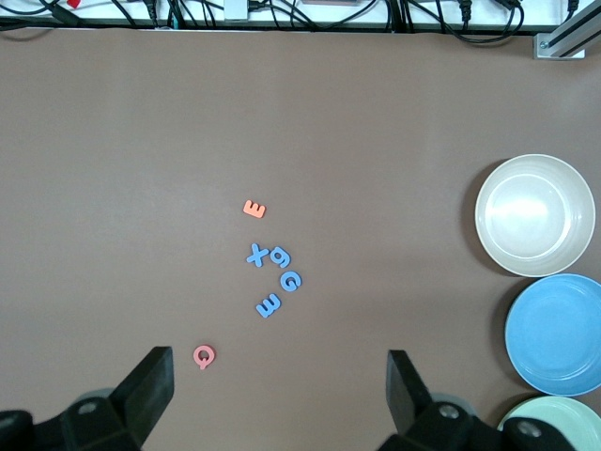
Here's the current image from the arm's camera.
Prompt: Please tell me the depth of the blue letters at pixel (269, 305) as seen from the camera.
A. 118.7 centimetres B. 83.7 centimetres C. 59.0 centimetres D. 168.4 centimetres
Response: C

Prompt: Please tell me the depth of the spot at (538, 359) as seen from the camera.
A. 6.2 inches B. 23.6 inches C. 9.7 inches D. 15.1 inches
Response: B

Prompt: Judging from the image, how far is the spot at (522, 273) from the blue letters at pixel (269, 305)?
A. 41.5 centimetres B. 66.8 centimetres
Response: A

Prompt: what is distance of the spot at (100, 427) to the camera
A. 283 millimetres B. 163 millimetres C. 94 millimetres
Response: C

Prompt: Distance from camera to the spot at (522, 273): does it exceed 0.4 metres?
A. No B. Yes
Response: B

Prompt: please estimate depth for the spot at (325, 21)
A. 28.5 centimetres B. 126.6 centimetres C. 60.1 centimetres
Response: C

